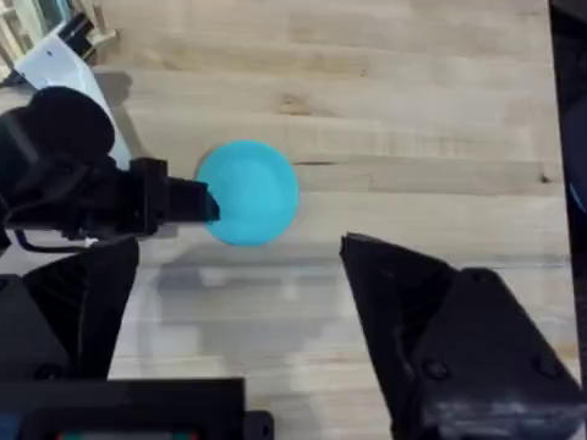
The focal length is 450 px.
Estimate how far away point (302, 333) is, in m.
0.50
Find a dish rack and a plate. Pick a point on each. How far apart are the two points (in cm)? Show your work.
Dish rack: pixel (23, 22), depth ≈ 47.7 cm
Plate: pixel (253, 193), depth ≈ 50.4 cm
Gap across the image ≈ 30.6 cm
Depth gap = 50.4 - 47.7 = 2.7 cm
Distance = √(gap across the image² + depth gap²) = √(30.6² + 2.7²) = 30.7 cm
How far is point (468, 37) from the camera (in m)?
0.58
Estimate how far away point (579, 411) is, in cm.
9.9
